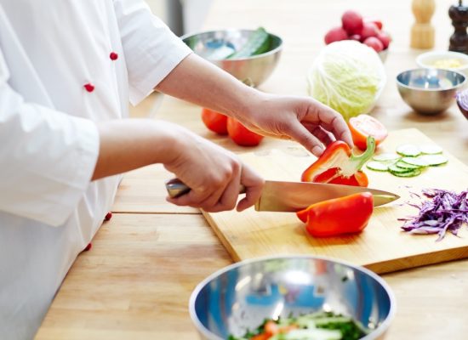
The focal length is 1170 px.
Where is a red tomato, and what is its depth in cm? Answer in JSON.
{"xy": [366, 130], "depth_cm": 188.2}
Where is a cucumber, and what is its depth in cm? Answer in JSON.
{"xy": [253, 45], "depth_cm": 218.9}
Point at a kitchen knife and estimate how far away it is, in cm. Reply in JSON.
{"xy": [295, 194], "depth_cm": 164.6}
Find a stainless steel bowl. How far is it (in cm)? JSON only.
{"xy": [231, 43], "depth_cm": 224.6}
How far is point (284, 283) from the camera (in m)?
1.441
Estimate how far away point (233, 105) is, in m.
1.756
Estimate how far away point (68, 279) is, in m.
1.578
